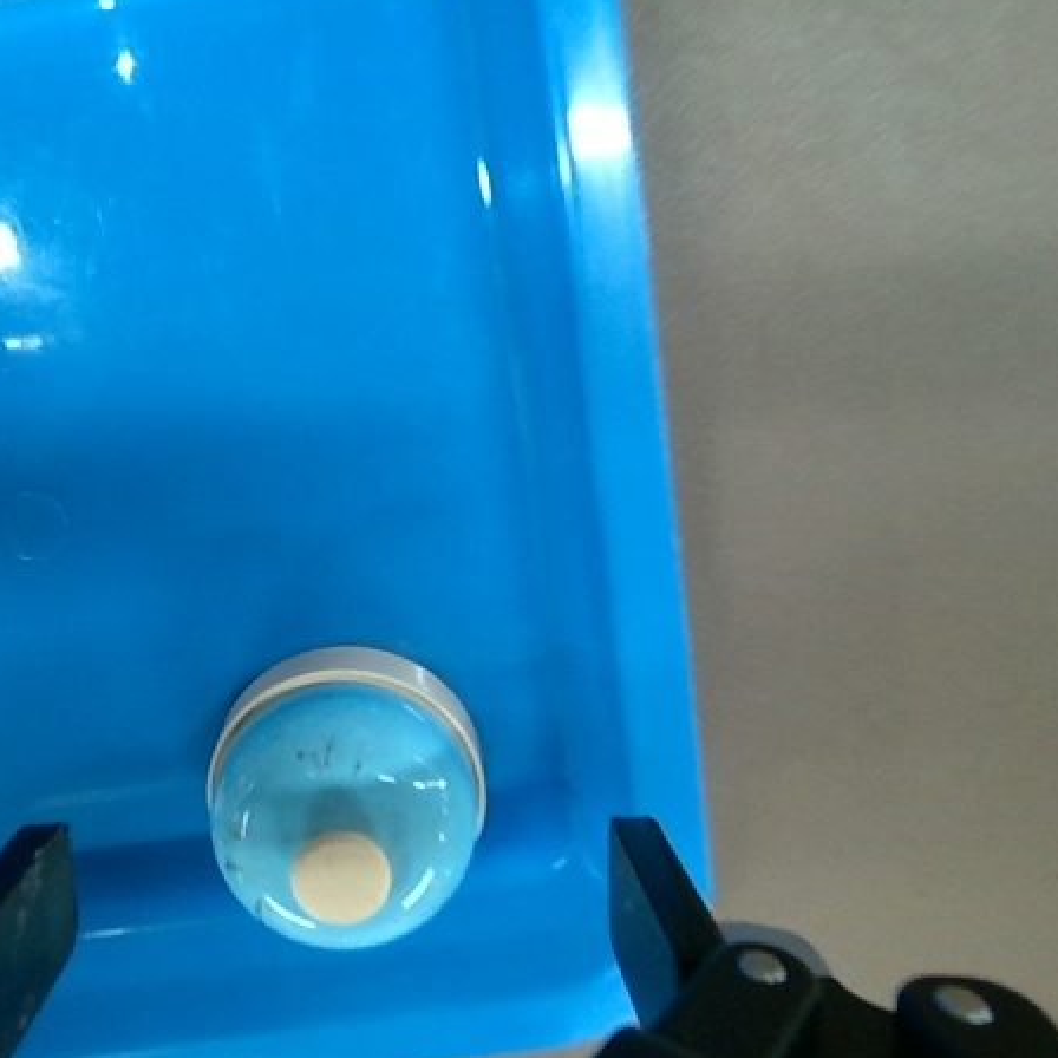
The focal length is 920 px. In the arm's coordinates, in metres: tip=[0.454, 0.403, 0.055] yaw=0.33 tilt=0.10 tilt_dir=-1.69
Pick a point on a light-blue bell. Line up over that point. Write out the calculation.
Light-blue bell: pixel (348, 789)
Where the gripper would land: (348, 782)
Gap right in the picture ≈ -0.001 m
Gap up in the picture ≈ -0.002 m
Picture right, in the arm's axes = (cos(yaw), sin(yaw)) = (cos(0.33), sin(0.33)) = (0.946, 0.324)
Picture up, in the arm's axes = (-sin(yaw), cos(yaw)) = (-0.324, 0.946)
Move = gap right × picture right + gap up × picture up = -0.001 × (0.946, 0.324) + (-0.002) × (-0.324, 0.946) = (0.000, -0.002) m
Goal = tip + move = (0.454, 0.403) + (0.000, -0.002) = (0.454, 0.401) m
Length of the move = √(0.000² + (-0.002)²) = 0.002 m
Lined up before moving (within 0.02 m)? 0.002 < 0.02, so yes
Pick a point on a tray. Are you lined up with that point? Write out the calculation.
Tray: pixel (643, 405)
Where the gripper would land: (348, 782)
Gap right in the picture ≈ 0.056 m
Gap up in the picture ≈ 0.074 m
Picture right, in the arm's axes = (cos(yaw), sin(yaw)) = (cos(0.33), sin(0.33)) = (0.946, 0.324)
Picture up, in the arm's axes = (-sin(yaw), cos(yaw)) = (-0.324, 0.946)
Move = gap right × picture right + gap up × picture up = 0.056 × (0.946, 0.324) + 0.074 × (-0.324, 0.946) = (0.029, 0.088) m
Goal = tip + move = (0.454, 0.403) + (0.029, 0.088) = (0.483, 0.491) m
Length of the move = √(0.029² + 0.088²) = 0.093 m
Lined up (within 0.02 m)? 0.093 ≥ 0.02, so no
